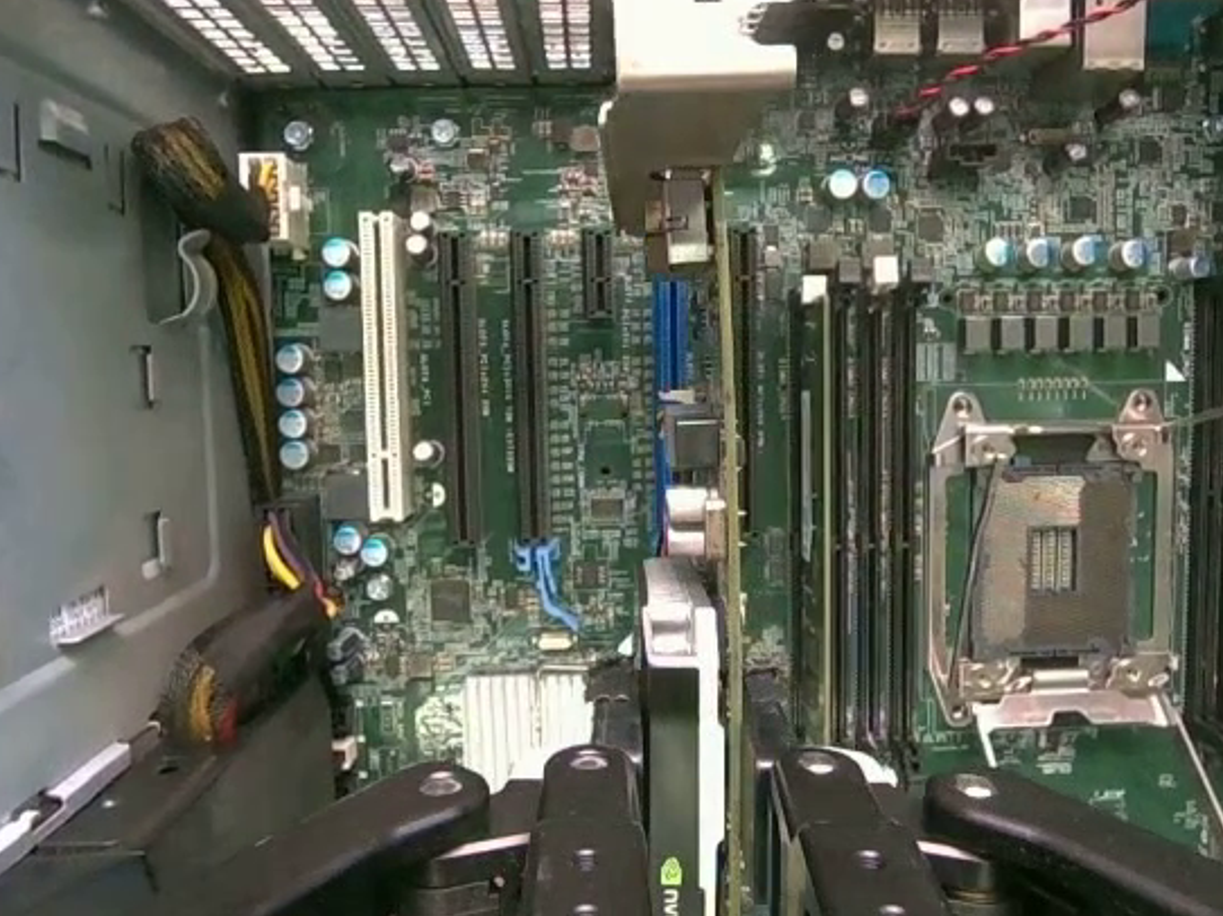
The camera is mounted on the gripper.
[request] I need the width of the open CPU socket located at <1052, 540>.
[1] 2 inches
[2] 5 inches
[3] 1 inch
[4] 3 inches
[reply] 4
[request] How far does the motherboard located at <479, 215> lie from the point of view of this shot?
[1] 31 inches
[2] 18 inches
[3] 10 inches
[4] 54 inches
[reply] 3
